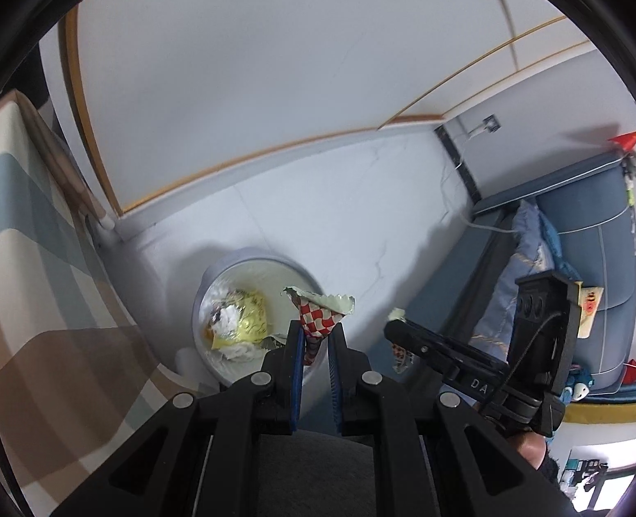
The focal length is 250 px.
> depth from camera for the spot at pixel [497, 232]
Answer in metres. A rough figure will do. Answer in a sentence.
The distance from the camera to the spot at pixel [497, 232] is 0.82 m.
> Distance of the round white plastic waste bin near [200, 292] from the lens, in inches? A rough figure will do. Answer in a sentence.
In camera coordinates, the round white plastic waste bin near [200, 292] has a depth of 12 in.
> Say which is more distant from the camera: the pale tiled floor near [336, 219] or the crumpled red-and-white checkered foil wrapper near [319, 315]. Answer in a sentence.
Of the pale tiled floor near [336, 219] and the crumpled red-and-white checkered foil wrapper near [319, 315], the more remote from the camera is the pale tiled floor.
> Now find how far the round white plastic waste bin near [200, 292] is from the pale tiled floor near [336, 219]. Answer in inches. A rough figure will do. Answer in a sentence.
The pale tiled floor near [336, 219] and the round white plastic waste bin near [200, 292] sit about 20 in from each other.
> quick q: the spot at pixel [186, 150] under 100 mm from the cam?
no
